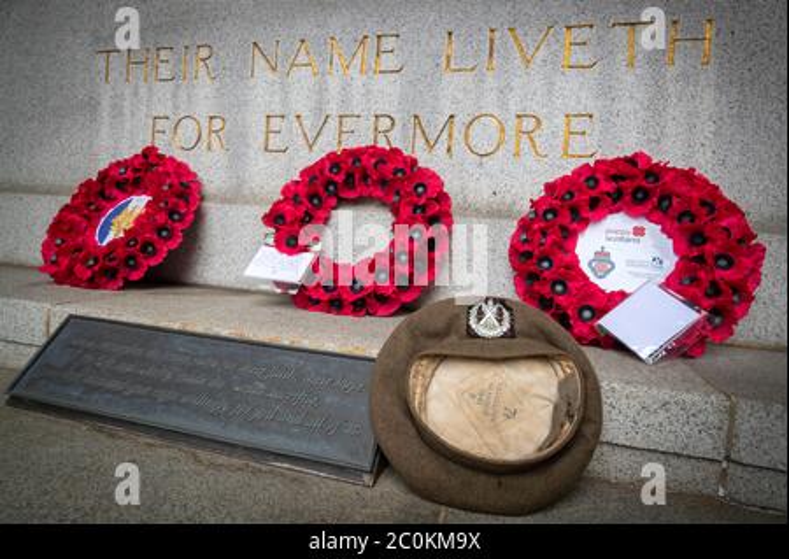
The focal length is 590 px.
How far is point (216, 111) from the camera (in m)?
1.393
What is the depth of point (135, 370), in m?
0.880
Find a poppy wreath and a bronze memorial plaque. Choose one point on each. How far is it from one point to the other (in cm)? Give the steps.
Poppy wreath: at (654, 200), depth ≈ 96.3 cm
Bronze memorial plaque: at (213, 395), depth ≈ 82.2 cm
Gap across the image ≈ 74.2 cm
Depth gap = 96.3 - 82.2 = 14.1 cm
Straight-line distance = √(gap across the image² + depth gap²) = √(74.2² + 14.1²) = 75.5 cm
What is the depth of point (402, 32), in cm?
124.9
